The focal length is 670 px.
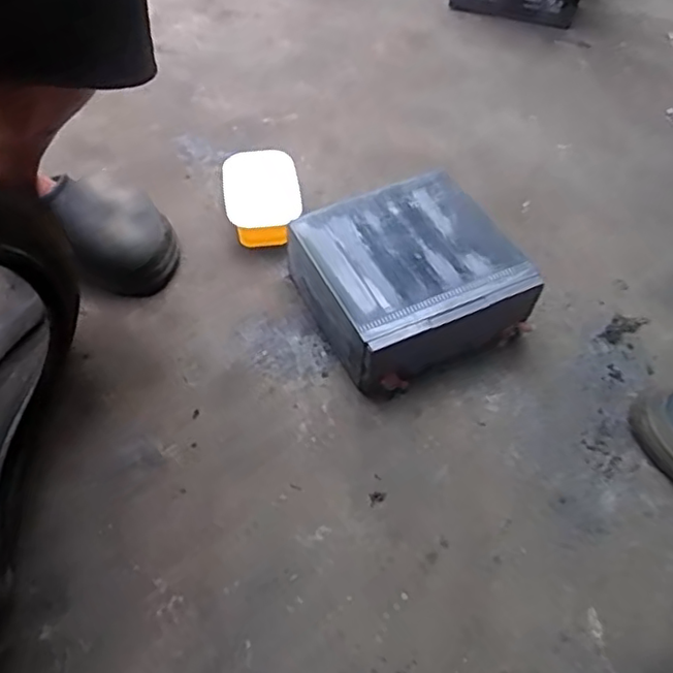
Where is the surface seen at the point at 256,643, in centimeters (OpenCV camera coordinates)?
(-6.1, 22.8, 51.8)

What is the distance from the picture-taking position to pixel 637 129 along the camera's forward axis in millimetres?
889

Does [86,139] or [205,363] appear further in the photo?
[86,139]

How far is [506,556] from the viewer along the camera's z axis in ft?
1.866

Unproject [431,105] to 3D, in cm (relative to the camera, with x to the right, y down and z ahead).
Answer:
(13.0, -31.6, 91.0)

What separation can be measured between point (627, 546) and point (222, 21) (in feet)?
2.902

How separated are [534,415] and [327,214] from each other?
0.894 ft

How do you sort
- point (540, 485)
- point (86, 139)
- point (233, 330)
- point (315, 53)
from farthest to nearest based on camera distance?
1. point (315, 53)
2. point (86, 139)
3. point (233, 330)
4. point (540, 485)

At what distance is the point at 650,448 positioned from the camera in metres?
0.618

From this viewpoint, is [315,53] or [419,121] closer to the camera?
[419,121]

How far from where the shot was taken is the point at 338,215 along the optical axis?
2.179ft

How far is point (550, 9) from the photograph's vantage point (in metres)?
1.002

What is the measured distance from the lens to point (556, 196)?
0.812 metres

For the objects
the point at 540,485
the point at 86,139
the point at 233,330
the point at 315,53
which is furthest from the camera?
the point at 315,53

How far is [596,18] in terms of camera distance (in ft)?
3.458

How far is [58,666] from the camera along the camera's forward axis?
0.503m

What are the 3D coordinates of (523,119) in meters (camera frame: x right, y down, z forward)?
(0.245, -0.286, 0.885)

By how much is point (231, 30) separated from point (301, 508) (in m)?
0.749

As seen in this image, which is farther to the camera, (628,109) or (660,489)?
(628,109)

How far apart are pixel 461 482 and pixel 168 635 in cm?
26.9

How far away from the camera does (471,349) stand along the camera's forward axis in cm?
66.3

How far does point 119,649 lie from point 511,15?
1002 millimetres

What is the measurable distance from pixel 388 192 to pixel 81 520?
42.4 cm
